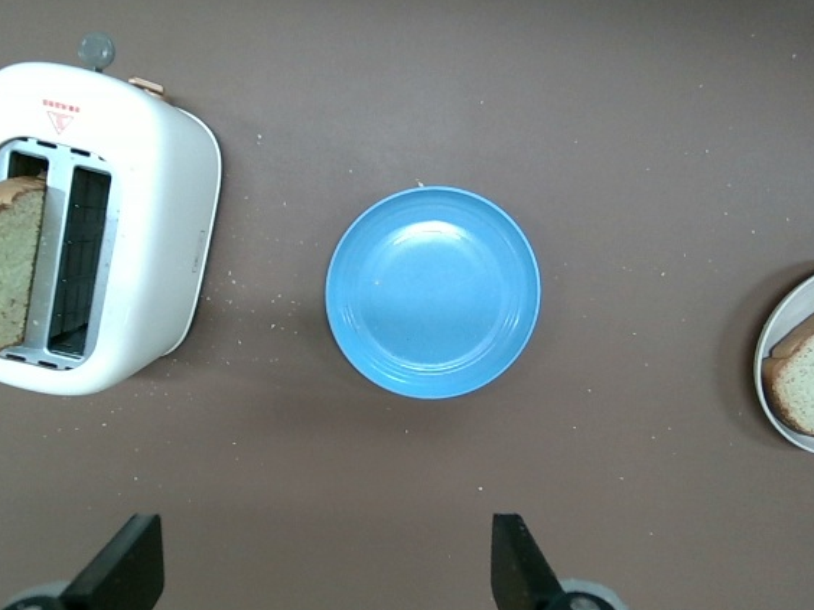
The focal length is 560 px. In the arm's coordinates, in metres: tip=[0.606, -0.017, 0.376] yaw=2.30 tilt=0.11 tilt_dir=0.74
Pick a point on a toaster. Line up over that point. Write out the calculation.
Toaster: at (130, 165)
Where the gripper would land: (353, 303)
Gap right in the picture ≈ -0.138 m
Gap up in the picture ≈ 0.120 m
Picture right, in the arm's axes = (cos(yaw), sin(yaw)) = (cos(2.30), sin(2.30)) = (-0.666, 0.746)
Picture up, in the arm's axes = (-sin(yaw), cos(yaw)) = (-0.746, -0.666)
Move = gap right * picture right + gap up * picture up = -0.138 * (-0.666, 0.746) + 0.120 * (-0.746, -0.666) = (0.002, -0.183) m
New position = tip + move = (0.606, -0.017) + (0.002, -0.183) = (0.608, -0.200) m
Distance to move = sqrt(0.002^2 + (-0.183)^2) = 0.183 m
Lined up before the move (within 0.02 m)? 0.183 >= 0.02, so no
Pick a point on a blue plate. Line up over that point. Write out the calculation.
Blue plate: at (435, 290)
Where the gripper would land: (353, 303)
Gap right in the picture ≈ 0.078 m
Gap up in the picture ≈ 0.009 m
Picture right, in the arm's axes = (cos(yaw), sin(yaw)) = (cos(2.30), sin(2.30)) = (-0.666, 0.746)
Picture up, in the arm's axes = (-sin(yaw), cos(yaw)) = (-0.746, -0.666)
Move = gap right * picture right + gap up * picture up = 0.078 * (-0.666, 0.746) + 0.009 * (-0.746, -0.666) = (-0.059, 0.052) m
New position = tip + move = (0.606, -0.017) + (-0.059, 0.052) = (0.547, 0.035) m
Distance to move = sqrt((-0.059)^2 + 0.052^2) = 0.079 m
Lined up before the move (within 0.02 m)? 0.079 >= 0.02, so no
